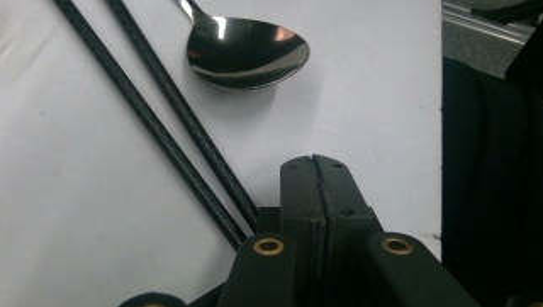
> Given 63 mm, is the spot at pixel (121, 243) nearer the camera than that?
No.
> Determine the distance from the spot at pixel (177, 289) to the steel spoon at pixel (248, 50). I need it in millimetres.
About 77 mm.
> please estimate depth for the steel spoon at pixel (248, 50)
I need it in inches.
Depth: 4.8 in.
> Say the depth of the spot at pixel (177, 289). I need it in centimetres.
Around 9.7 cm.
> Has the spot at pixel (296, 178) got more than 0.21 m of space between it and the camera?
No.
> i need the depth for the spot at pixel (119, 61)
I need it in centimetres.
Depth: 12.8 cm.
